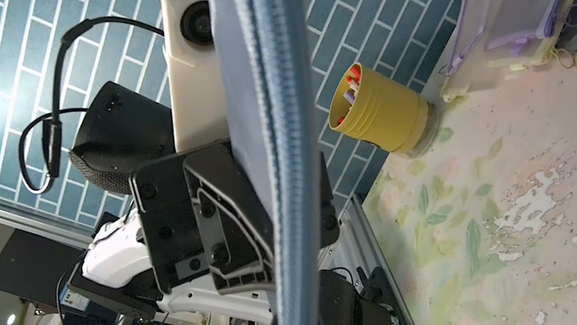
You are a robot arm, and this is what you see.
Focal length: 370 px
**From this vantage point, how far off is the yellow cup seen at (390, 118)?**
23.2 in.

